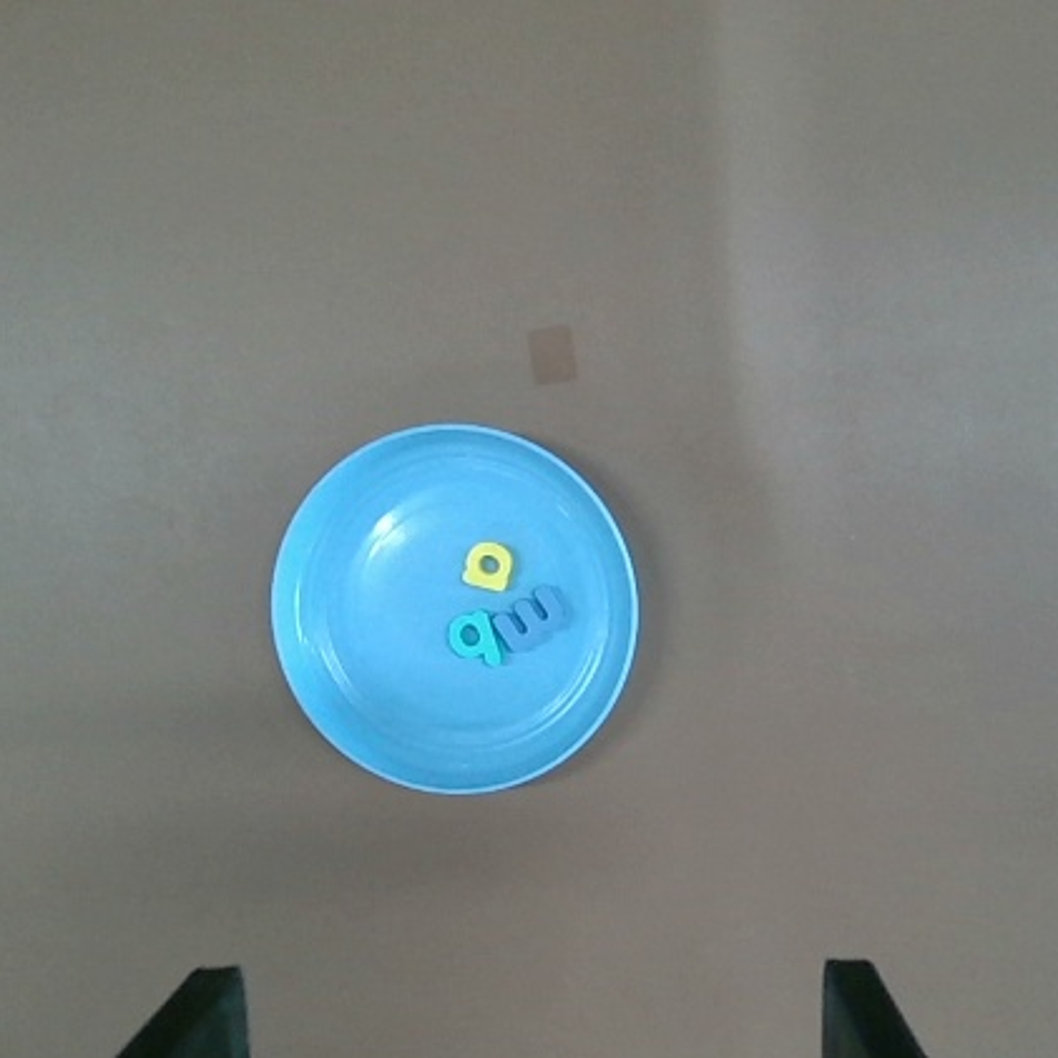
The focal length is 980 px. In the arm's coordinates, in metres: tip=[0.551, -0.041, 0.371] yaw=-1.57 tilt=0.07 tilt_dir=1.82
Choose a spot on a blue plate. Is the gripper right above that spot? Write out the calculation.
Blue plate: pixel (373, 596)
Where the gripper would land: (630, 660)
Error right in the image ~ -0.143 m
Error up in the image ~ 0.034 m
Image right, in the arm's axes = (cos(yaw), sin(yaw)) = (cos(-1.57), sin(-1.57)) = (0.001, -1.000)
Image up, in the arm's axes = (-sin(yaw), cos(yaw)) = (1.000, 0.001)
Move = error right * image right + error up * image up = -0.143 * (0.001, -1.000) + 0.034 * (1.000, 0.001) = (0.034, 0.143) m
Goal = tip + move = (0.551, -0.041) + (0.034, 0.143) = (0.585, 0.102) m
Distance to move = sqrt(0.034**2 + 0.143**2) = 0.147 m
Lined up (within 0.02 m)? 0.147 >= 0.02, so no
